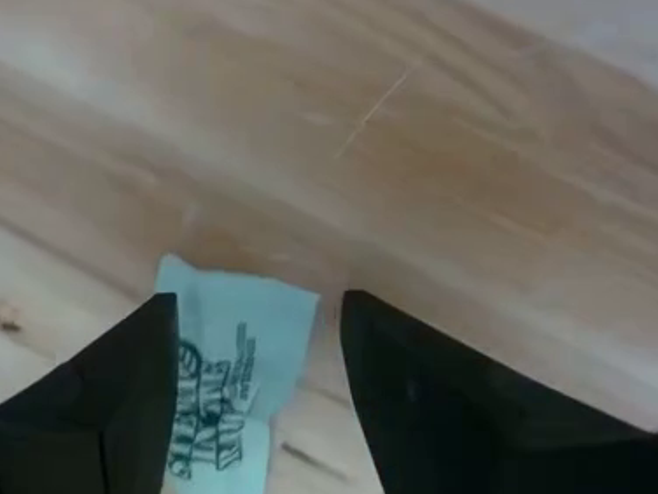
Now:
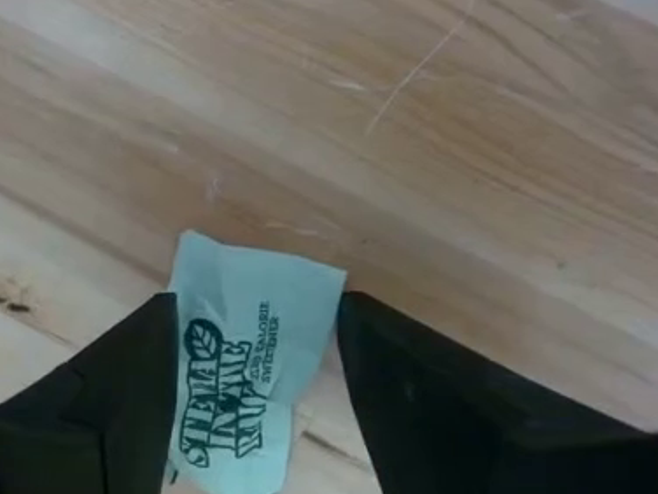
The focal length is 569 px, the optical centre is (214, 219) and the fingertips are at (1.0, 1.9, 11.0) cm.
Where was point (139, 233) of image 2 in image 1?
[121, 258]
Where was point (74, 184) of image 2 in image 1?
[59, 213]
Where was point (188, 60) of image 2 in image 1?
[164, 95]
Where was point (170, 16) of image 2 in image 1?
[146, 54]
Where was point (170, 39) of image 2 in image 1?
[147, 75]
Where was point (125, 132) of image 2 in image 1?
[106, 162]
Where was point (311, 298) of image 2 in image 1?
[286, 319]
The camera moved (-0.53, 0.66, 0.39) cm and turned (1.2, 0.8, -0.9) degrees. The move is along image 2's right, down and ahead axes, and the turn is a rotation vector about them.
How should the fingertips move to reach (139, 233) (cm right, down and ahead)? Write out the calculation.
Same point in image 1: (121, 258)
Lens distortion: small
Corrected for the turn = (121, 258) rotated by (-1.2, -0.8, 0.9) degrees = (112, 269)
Disparity in y = 269 − 233 = 36 px
Pixels from centre = 269 − 219 = 50 px
Depth = (focal length × move down − pixels from centre × move ahead) ÷ disparity = (569 × 0.66 − 50 × 0.39) ÷ 36 = (375.54 − 19.5) ÷ 36 = 356.04 ÷ 36 = 9.9 cm
Right of the camera = (x − centre x) × depth ÷ focal length = (139 − 214) × 9.9 ÷ 569 = -1.3 cm
Down from the camera = (y − centre y) × depth ÷ focal length = (233 − 219) × 9.9 ÷ 569 = 0.2 cm
From the fingertips = (right, down, depth) − fingertips = (-1.3, 0.2, 9.9) − (1.0, 1.9, 11.0) = (-2.3, -1.7, -1.1) cm
Is that point where the fingertips would close? no
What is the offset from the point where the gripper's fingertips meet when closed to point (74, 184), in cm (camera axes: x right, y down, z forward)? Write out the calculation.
Same point in image 1: (59, 213)
Lens distortion: small
Corrected for the turn = (59, 213) rotated by (-1.2, -0.8, 0.9) degrees = (50, 222)
Disparity in y = 222 − 184 = 38 px
Pixels from centre = 222 − 219 = 3 px
Depth = (focal length × move down − pixels from centre × move ahead) ÷ disparity = (569 × 0.66 − 3 × 0.39) ÷ 38 = (375.54 − 1.17) ÷ 38 = 374.37 ÷ 38 = 9.9 cm
Right of the camera = (x − centre x) × depth ÷ focal length = (74 − 214) × 9.9 ÷ 569 = -2.4 cm
Down from the camera = (y − centre y) × depth ÷ focal length = (184 − 219) × 9.9 ÷ 569 = -0.6 cm
From the fingertips = (right, down, depth) − fingertips = (-2.4, -0.6, 9.9) − (1.0, 1.9, 11.0) = (-3.4, -2.5, -1.1) cm
Is that point where the fingertips would close? no
